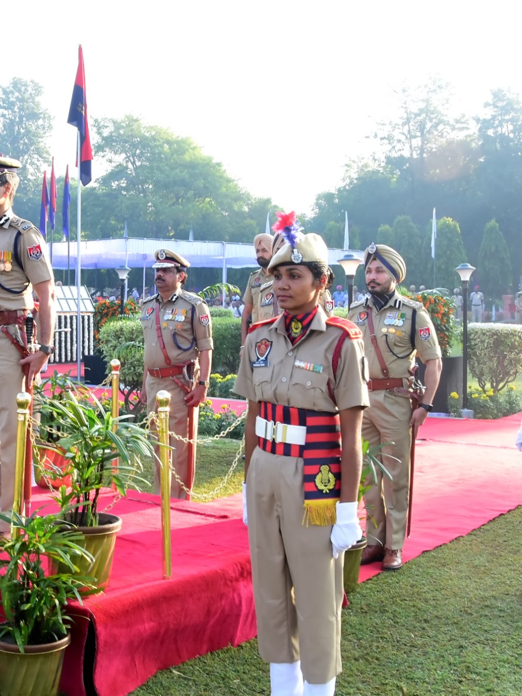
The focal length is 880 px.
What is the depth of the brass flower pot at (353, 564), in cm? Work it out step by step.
Edge pixels: (362, 535), (349, 593)
True size: about 35.0 cm
Size in pixels = sqrt((362 - 349)^2 + (593 - 535)^2) = 59 px
Distance = focal length * true size / size in pixels = 880 * 35.0 / 59 = 522.0 cm
